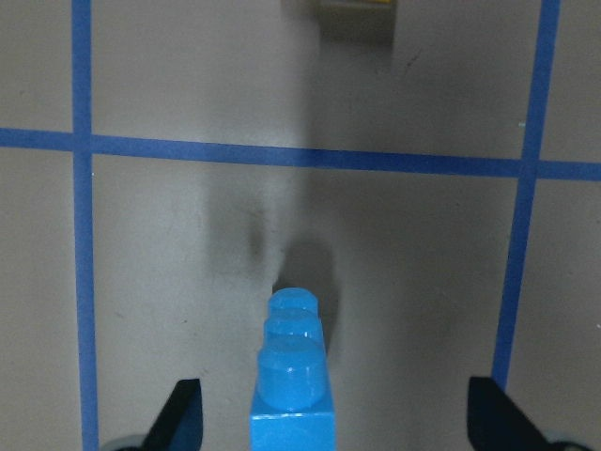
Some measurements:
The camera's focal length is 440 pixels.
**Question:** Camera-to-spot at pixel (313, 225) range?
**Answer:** 21.4 cm

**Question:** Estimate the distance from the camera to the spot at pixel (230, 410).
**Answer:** 23.4 cm

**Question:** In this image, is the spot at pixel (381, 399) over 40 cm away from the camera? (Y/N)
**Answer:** N

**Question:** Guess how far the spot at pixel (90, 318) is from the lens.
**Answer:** 22.4 cm

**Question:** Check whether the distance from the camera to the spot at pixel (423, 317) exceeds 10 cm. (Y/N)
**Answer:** Y

